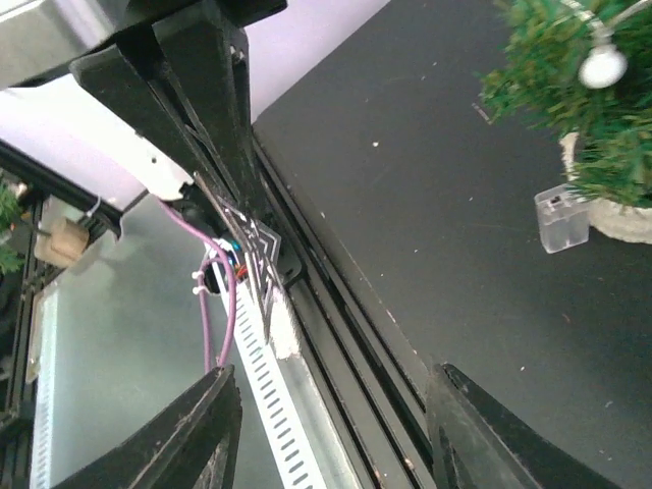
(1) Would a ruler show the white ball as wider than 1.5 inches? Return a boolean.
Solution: false
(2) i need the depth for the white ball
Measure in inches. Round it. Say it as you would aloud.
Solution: seven inches
